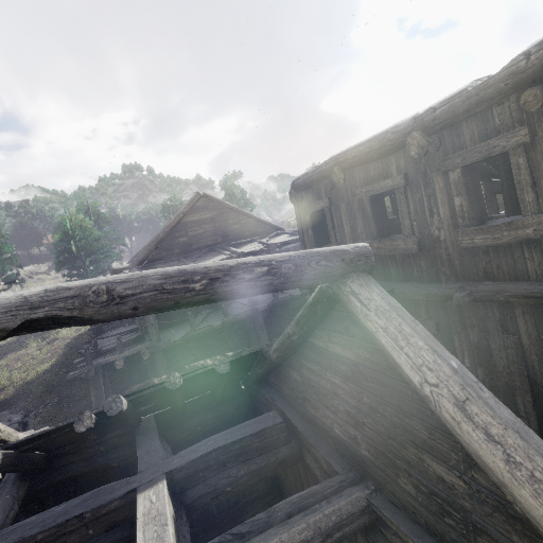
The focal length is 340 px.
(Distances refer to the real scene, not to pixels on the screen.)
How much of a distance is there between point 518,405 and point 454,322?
55.0 inches

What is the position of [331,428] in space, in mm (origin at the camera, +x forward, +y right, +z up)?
(5043, 859, -2234)

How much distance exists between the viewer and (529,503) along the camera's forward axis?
228cm

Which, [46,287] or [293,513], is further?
[293,513]

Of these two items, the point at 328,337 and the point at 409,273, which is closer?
the point at 328,337

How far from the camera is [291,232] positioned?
19287mm

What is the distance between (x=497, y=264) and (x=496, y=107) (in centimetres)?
219

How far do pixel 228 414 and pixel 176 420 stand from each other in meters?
1.17

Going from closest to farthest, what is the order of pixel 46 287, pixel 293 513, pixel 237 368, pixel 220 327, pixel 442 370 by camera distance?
pixel 442 370
pixel 46 287
pixel 293 513
pixel 237 368
pixel 220 327

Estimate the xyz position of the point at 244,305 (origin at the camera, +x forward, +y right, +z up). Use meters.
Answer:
(16.80, -1.32, -1.63)

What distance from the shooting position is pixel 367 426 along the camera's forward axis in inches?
164

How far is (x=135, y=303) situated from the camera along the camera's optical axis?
335cm

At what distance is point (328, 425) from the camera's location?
16.8 ft

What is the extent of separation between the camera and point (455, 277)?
563 centimetres

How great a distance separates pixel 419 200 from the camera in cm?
585

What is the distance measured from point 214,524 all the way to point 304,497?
212 inches

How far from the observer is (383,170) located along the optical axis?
645 cm

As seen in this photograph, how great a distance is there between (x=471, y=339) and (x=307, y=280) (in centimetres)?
347

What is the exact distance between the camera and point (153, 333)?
1415cm

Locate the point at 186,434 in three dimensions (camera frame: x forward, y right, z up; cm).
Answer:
(788, -189, -358)

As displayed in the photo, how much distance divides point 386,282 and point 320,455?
350 cm

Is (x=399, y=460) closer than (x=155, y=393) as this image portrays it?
Yes

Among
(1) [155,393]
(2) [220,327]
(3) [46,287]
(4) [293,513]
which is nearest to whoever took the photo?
(3) [46,287]
